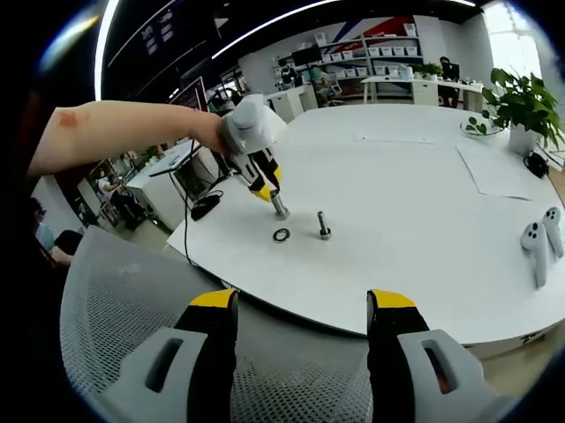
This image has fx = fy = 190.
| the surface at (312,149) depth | 64.6 centimeters. |
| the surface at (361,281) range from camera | 25.3 centimeters. |
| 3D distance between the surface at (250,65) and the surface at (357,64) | 327.1 centimeters. |
